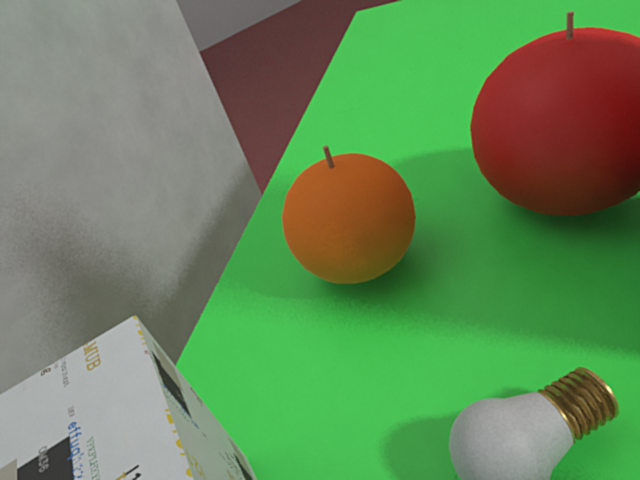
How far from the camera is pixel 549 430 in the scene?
0.434 feet

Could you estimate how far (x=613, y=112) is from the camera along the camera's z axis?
174 mm

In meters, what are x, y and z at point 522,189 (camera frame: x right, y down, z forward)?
(0.085, -0.021, 0.202)

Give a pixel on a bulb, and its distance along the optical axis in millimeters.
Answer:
[529, 428], 131 millimeters

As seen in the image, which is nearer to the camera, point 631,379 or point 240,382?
point 631,379

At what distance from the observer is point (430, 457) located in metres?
0.159

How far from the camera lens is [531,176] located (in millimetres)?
195

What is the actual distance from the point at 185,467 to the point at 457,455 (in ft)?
0.267

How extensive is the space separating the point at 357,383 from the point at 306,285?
6.6 cm

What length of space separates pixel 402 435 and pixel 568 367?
0.206 ft

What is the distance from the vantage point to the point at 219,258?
0.711 metres

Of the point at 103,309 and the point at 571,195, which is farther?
the point at 103,309

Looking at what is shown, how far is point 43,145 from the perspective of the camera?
446mm

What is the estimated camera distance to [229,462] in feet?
0.443

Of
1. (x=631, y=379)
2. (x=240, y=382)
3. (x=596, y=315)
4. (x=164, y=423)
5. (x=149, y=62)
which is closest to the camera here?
(x=164, y=423)

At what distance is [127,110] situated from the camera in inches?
21.81

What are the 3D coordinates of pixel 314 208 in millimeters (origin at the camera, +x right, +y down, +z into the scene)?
(-2, -13, 199)

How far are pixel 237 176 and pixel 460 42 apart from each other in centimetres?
44.2
